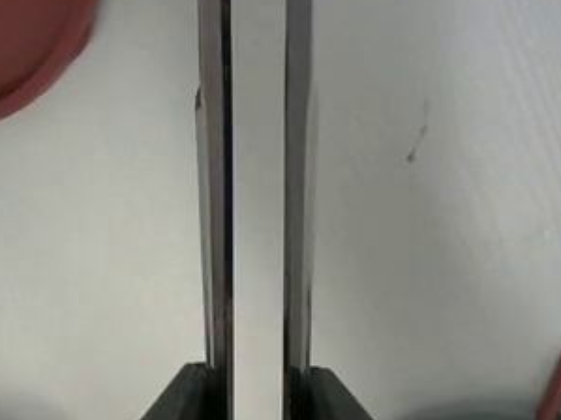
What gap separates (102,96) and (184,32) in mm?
39

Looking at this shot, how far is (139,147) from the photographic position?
0.921 feet

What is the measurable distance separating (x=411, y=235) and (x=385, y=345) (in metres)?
0.049

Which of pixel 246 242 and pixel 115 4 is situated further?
pixel 246 242

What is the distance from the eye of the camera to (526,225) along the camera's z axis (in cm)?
27.7

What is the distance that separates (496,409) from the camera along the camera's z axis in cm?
30.2

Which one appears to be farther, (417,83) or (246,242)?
(246,242)

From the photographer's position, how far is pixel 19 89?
26.7cm

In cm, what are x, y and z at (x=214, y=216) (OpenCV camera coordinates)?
(-2.5, 0.3, 28.2)

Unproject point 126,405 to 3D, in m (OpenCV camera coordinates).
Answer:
(-0.068, 0.087, 0.318)

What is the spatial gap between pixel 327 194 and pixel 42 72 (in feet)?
0.367

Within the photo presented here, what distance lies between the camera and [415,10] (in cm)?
25.7

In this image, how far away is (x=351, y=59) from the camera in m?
0.264

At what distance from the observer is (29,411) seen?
0.324 m

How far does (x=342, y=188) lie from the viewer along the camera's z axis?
10.98 inches

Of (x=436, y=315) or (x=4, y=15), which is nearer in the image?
(x=4, y=15)

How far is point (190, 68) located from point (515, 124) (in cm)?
11.8

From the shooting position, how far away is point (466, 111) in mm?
266

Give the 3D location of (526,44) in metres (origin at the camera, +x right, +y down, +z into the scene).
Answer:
(0.084, -0.056, 0.258)

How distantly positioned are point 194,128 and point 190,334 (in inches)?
3.42

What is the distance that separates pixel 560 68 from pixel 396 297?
102 millimetres
